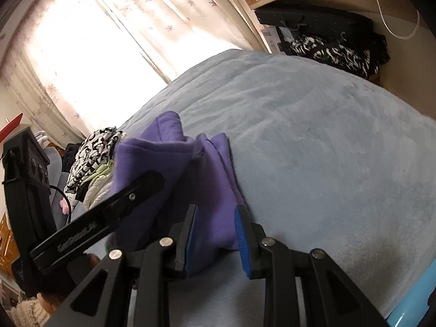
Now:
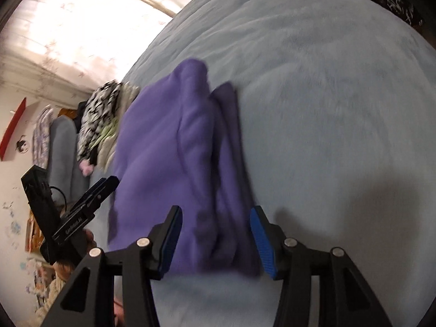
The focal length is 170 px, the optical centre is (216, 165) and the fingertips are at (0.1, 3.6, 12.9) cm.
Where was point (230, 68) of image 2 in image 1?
[224, 125]
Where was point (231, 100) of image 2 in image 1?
[224, 143]
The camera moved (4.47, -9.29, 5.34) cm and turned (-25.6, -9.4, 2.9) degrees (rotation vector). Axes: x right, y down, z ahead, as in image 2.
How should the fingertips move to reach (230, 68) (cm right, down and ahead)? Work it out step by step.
Match in image 1: (224, 125)
Lens distortion: too large to triangulate
Estimated depth: about 25.8 cm
Right of the camera: about 2.5 cm
Down from the camera: about -16.7 cm
From the fingertips = (right, down, depth) - fingertips = (2.5, -16.7, 25.8) - (0.1, 3.6, 12.9) = (2.4, -20.3, 12.9) cm
If I closed now, would that point be between the fingertips? no
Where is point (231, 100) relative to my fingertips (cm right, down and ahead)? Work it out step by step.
Match in image 1: (224, 143)
Lens distortion: too large to triangulate
Estimated depth: about 21.6 cm
Right of the camera: about 2.1 cm
Down from the camera: about -8.7 cm
From the fingertips = (right, down, depth) - fingertips = (2.1, -8.7, 21.6) - (0.1, 3.6, 12.9) = (2.0, -12.3, 8.7) cm
If I closed now, would that point be between the fingertips? no
